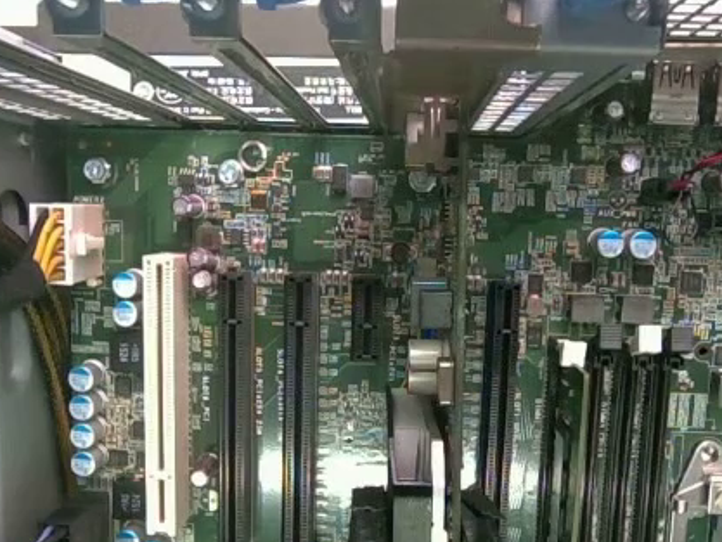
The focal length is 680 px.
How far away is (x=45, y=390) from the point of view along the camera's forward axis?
8.65 inches

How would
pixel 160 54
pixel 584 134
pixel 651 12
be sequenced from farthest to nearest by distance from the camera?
pixel 584 134
pixel 160 54
pixel 651 12

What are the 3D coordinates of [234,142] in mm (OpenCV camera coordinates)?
(-39, -39, 212)

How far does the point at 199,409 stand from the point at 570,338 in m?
0.12

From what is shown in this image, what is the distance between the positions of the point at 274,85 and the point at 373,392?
4.18 inches

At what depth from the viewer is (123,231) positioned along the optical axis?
216 mm

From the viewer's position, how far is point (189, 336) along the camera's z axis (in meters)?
0.22

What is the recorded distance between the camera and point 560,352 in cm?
19.4

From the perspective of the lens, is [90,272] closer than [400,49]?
No

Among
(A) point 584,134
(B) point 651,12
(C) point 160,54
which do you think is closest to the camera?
(B) point 651,12

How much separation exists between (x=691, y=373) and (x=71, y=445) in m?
0.20

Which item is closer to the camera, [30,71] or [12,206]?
[30,71]

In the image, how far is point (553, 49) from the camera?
9.9 cm

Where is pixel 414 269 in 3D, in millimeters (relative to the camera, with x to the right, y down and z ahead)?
(17, 0, 210)

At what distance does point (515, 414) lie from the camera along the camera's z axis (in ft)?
0.69

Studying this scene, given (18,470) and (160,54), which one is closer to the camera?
(160,54)

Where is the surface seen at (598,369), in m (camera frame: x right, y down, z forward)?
(0.072, 0.030, 0.204)

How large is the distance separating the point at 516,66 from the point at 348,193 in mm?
106

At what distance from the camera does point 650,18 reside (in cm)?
9.6

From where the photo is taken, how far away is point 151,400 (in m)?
0.21

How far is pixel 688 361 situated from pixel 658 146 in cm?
6.7

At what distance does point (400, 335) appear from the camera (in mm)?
212
